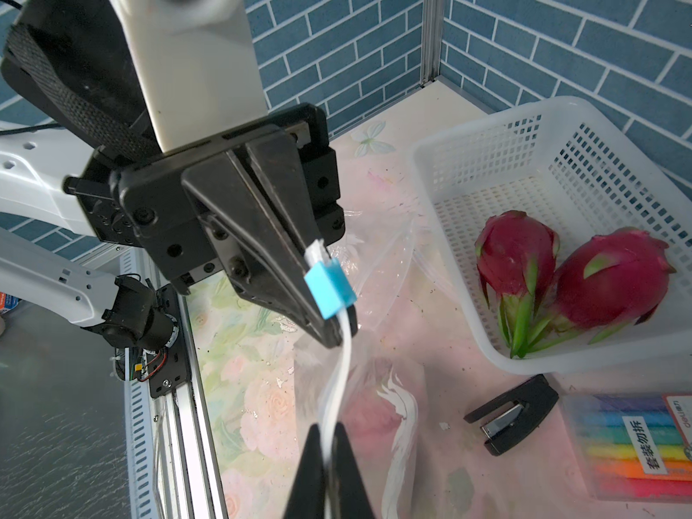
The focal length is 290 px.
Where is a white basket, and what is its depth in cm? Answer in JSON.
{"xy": [544, 159], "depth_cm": 48.7}
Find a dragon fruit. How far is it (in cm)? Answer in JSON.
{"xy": [518, 245], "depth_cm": 35.9}
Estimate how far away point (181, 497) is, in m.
0.414
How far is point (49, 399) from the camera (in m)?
0.541
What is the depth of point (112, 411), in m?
0.500
